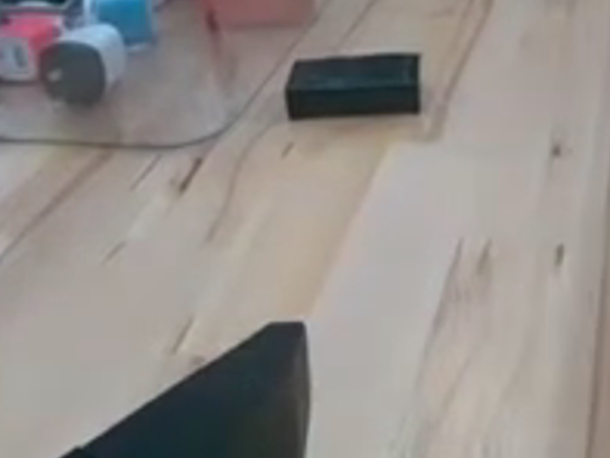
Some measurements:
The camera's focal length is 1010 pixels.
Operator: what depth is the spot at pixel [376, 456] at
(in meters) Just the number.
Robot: 0.291
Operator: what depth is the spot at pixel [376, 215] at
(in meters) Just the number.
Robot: 0.397
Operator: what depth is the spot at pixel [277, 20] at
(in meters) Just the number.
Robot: 0.519
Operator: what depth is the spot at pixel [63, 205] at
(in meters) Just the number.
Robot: 0.435
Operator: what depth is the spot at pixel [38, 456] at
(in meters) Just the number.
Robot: 0.313
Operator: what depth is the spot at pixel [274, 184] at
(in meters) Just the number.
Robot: 0.428
